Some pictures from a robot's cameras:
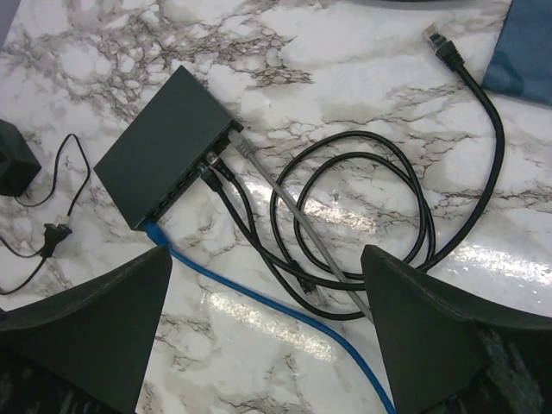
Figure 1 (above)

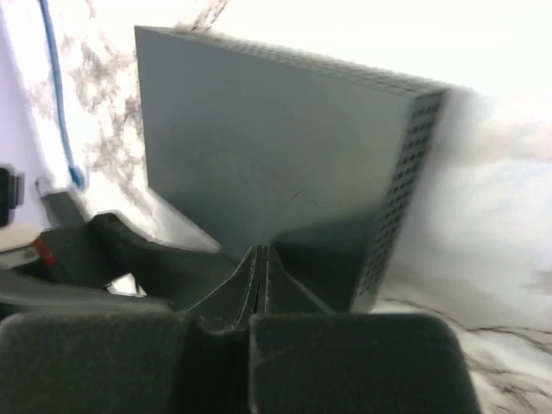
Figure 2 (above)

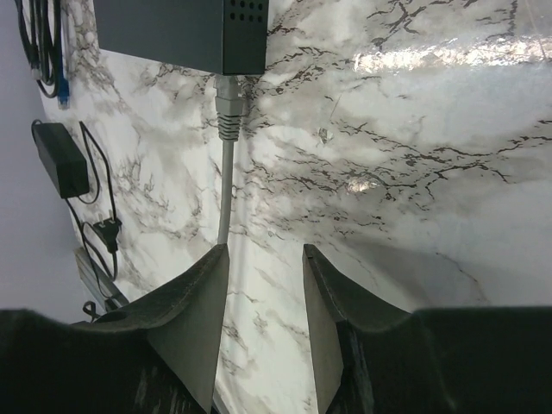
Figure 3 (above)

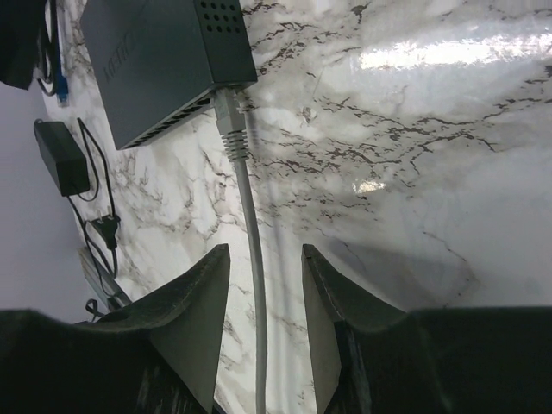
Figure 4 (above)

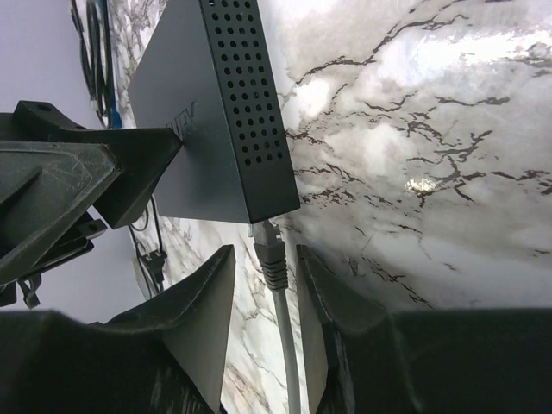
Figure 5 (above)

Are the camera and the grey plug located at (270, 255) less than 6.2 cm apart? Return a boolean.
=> False
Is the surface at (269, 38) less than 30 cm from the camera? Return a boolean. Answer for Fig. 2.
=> True
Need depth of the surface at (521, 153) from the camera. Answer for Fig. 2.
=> 9.7 cm
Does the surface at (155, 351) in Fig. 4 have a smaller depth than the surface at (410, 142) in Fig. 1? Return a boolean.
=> True
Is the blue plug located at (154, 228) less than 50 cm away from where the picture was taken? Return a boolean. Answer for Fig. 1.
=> True
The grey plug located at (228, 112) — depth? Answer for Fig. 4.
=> 15.6 cm
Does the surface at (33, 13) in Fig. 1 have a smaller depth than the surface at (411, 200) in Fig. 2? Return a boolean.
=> False
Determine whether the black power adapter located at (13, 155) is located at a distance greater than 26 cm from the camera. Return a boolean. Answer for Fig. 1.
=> True
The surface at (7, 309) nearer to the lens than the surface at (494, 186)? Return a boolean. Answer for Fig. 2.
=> False
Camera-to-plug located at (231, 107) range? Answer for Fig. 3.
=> 16.6 cm
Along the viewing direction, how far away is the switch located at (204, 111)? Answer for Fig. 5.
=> 14.2 cm
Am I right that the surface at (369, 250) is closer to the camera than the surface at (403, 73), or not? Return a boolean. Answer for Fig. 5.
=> False
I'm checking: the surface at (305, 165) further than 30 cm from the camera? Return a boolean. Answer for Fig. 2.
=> False
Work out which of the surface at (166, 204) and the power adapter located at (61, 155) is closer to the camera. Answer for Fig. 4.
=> The surface at (166, 204)
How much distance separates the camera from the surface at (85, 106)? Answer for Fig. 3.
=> 39.0 cm
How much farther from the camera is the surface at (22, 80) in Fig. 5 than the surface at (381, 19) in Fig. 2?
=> 42.4 cm
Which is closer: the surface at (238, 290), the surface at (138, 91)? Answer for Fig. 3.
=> The surface at (238, 290)
